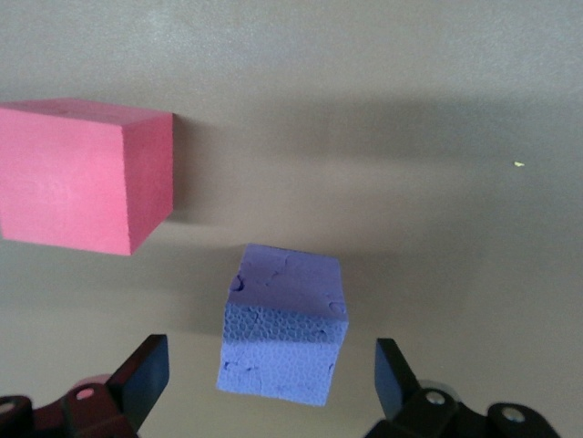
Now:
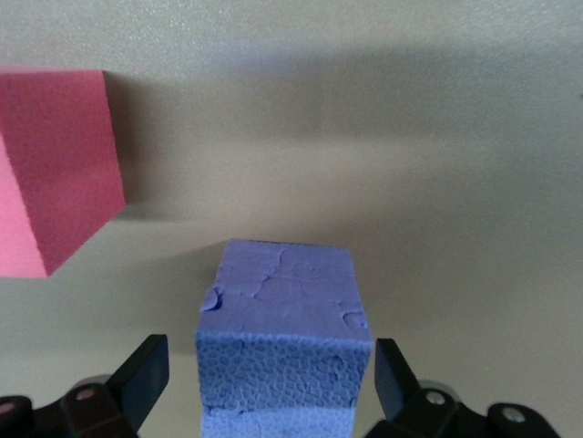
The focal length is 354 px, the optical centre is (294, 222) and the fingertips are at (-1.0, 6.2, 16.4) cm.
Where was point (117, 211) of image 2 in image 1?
[168, 214]
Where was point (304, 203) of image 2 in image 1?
[308, 221]
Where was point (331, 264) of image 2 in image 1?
[323, 268]
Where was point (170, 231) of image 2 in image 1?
[204, 232]
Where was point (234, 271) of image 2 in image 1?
[252, 266]
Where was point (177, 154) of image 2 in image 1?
[216, 176]
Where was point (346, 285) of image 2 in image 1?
[333, 284]
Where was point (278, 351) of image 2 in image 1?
[281, 323]
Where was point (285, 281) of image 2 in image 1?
[289, 277]
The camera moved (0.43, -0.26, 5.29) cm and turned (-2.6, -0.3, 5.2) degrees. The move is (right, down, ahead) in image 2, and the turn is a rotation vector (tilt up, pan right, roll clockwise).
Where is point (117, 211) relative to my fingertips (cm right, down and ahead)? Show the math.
Match in image 1: (168, 214)
Lens distortion: small
Corrected for the turn = (168, 214) rotated by (2.6, 0.3, -5.2) degrees = (169, 209)
Disparity in x = 169 - 117 = 52 px
Pixels from centre = 169 - 294 = -125 px
Depth = (focal length * move right - pixels from centre * move ahead) / disparity = (354 * 0.43 - (-125) * 5.29) / 52 = (152.22 - (-661.25)) / 52 = 813.47 / 52 = 15.6 cm
Right of the camera = (x - centre x) * depth / focal length = (117 - 294) * 15.6 / 354 = -7.8 cm
Down from the camera = (y - centre y) * depth / focal length = (211 - 222) * 15.6 / 354 = -0.5 cm
From the fingertips = (right, down, depth) - fingertips = (-7.8, -0.5, 15.6) - (-1.0, 6.2, 16.4) = (-6.8, -6.7, -0.8) cm
If I closed now, would that point be between the fingertips? no
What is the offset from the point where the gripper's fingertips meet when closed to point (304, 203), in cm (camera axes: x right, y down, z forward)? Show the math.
Match in image 1: (308, 221)
Lens distortion: small
Corrected for the turn = (308, 221) rotated by (2.6, 0.3, -5.2) degrees = (309, 204)
Disparity in x = 309 - 304 = 5 px, too small to triangulate
Depth by eye ~ 16.3 cm
Right of the camera = (x - centre x) * depth / focal length = (304 - 294) * 16.3 / 354 = 0.5 cm
Down from the camera = (y - centre y) * depth / focal length = (203 - 222) * 16.3 / 354 = -0.9 cm
From the fingertips = (right, down, depth) - fingertips = (0.5, -0.9, 16.3) - (-1.0, 6.2, 16.4) = (1.5, -7.1, -0.1) cm
If I closed now, would that point be between the fingertips? no
